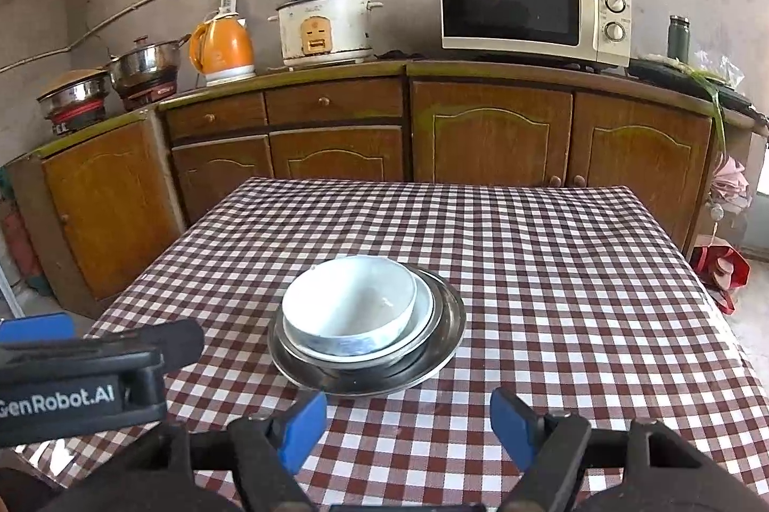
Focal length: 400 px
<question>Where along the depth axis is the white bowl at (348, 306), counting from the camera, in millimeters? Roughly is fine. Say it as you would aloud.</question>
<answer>four hundred six millimetres</answer>
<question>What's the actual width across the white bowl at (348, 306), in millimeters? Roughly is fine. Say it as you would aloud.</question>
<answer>one hundred twenty-four millimetres</answer>
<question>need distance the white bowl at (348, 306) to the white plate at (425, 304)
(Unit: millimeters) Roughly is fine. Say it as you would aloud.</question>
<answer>eighty-one millimetres</answer>
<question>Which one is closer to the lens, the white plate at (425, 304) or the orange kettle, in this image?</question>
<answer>the white plate</answer>
